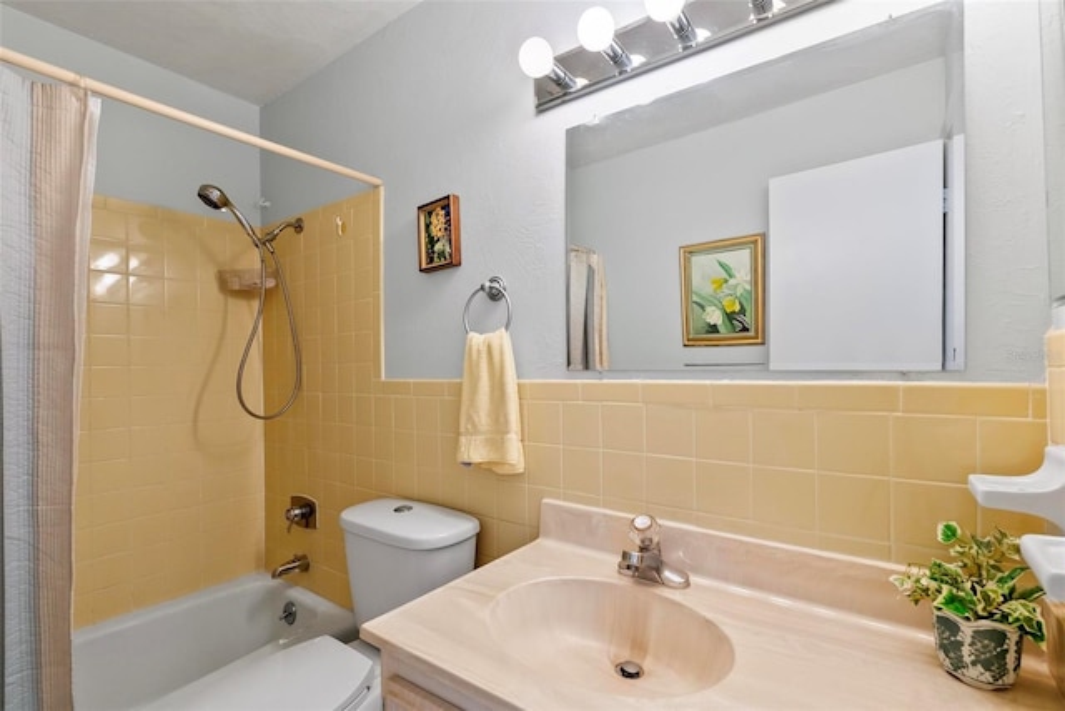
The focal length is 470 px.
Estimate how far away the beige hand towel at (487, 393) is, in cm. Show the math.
Edges: (486, 332), (499, 474)
True span ≈ 35.0 cm
Span in the image = √((499 - 486)² + (474 - 332)²) = 143 px
Depth = focal length · true span / span in the image = 470 · 35.0 / 143 = 115.0 cm
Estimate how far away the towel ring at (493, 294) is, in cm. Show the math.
Edges: (503, 279), (503, 329)
True span ≈ 12.9 cm
Span in the image = 329 - 279 = 50 px
Depth = focal length · true span / span in the image = 470 · 12.9 / 50 = 121.3 cm
